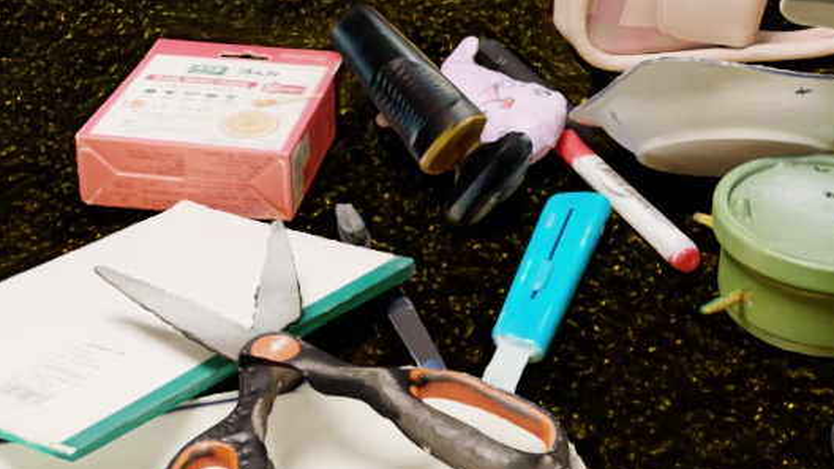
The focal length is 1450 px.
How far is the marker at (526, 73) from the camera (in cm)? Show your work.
Edge pixels: (479, 39), (584, 145)
True size parallel to the image plane ≈ 9.3 cm
Size in the image = √((584 − 479)² + (145 − 39)²) = 149 px
Depth = focal length × true size ÷ size in the image = 1450 × 9.3 ÷ 149 = 90.5 cm
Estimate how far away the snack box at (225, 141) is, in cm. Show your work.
Edge pixels: (77, 132), (335, 132)
True size parallel to the image plane ≈ 14.4 cm
Size in the image = 335 − 77 = 258 px
Depth = focal length × true size ÷ size in the image = 1450 × 14.4 ÷ 258 = 80.9 cm
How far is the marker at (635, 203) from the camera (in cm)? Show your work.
Edge pixels: (558, 138), (697, 267)
True size parallel to the image plane ≈ 10.4 cm
Size in the image = √((697 − 558)² + (267 − 138)²) = 190 px
Depth = focal length × true size ÷ size in the image = 1450 × 10.4 ÷ 190 = 79.4 cm
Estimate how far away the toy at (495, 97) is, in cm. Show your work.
Edge pixels: (442, 63), (558, 141)
True size parallel to the image plane ≈ 8.1 cm
Size in the image = √((558 − 442)² + (141 − 63)²) = 140 px
Depth = focal length × true size ÷ size in the image = 1450 × 8.1 ÷ 140 = 83.9 cm
